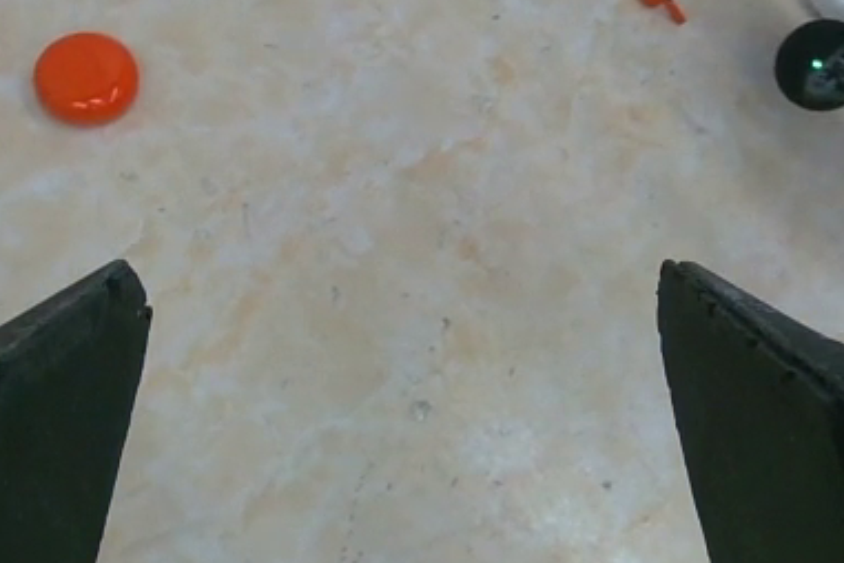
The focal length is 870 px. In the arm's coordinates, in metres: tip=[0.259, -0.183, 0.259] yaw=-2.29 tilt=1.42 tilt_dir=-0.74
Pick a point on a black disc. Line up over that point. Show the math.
Black disc: pixel (814, 41)
Spot straight below the gripper: (324, 527)
Error right in the image ≈ 0.249 m
Error up in the image ≈ 0.245 m
Image right, in the arm's axes = (cos(yaw), sin(yaw)) = (cos(-2.29), sin(-2.29)) = (-0.659, -0.752)
Image up, in the arm's axes = (-sin(yaw), cos(yaw)) = (0.752, -0.659)
Move = error right × image right + error up × image up = 0.249 × (-0.659, -0.752) + 0.245 × (0.752, -0.659) = (0.020, -0.349) m
Goal = tip + move = (0.259, -0.183) + (0.020, -0.349) = (0.279, -0.532) m
Distance to move = √(0.020² + (-0.349)²) = 0.350 m
Lined up before moving (within 0.02 m)? 0.350 ≥ 0.02, so no
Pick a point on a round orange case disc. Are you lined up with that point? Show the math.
Round orange case disc: pixel (85, 74)
Spot straight below the gripper: (324, 527)
Error right in the image ≈ -0.127 m
Error up in the image ≈ 0.196 m
Image right, in the arm's axes = (cos(yaw), sin(yaw)) = (cos(-2.29), sin(-2.29)) = (-0.659, -0.752)
Image up, in the arm's axes = (-sin(yaw), cos(yaw)) = (0.752, -0.659)
Move = error right × image right + error up × image up = -0.127 × (-0.659, -0.752) + 0.196 × (0.752, -0.659) = (0.231, -0.034) m
Goal = tip + move = (0.259, -0.183) + (0.231, -0.034) = (0.490, -0.217) m
Distance to move = √(0.231² + (-0.034)²) = 0.233 m
Lined up (within 0.02 m)? 0.233 ≥ 0.02, so no
